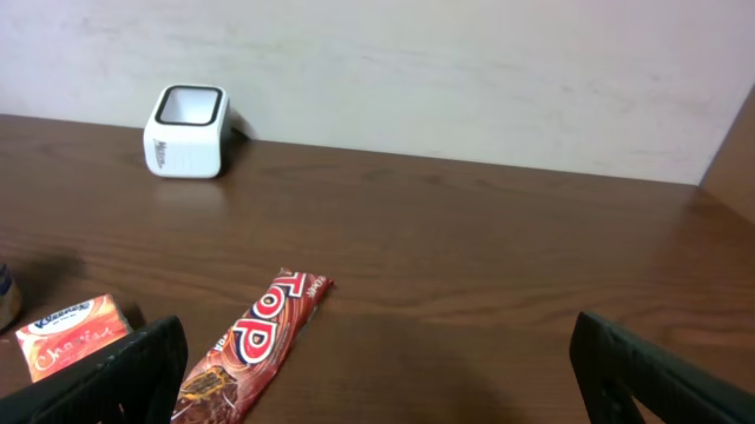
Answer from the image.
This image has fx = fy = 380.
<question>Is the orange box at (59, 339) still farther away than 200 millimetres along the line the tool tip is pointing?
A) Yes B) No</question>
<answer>B) No</answer>
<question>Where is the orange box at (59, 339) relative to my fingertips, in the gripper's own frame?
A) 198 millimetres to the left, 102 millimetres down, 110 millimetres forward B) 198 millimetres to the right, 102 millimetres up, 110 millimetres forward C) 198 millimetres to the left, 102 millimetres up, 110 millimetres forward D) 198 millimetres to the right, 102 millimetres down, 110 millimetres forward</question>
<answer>A) 198 millimetres to the left, 102 millimetres down, 110 millimetres forward</answer>
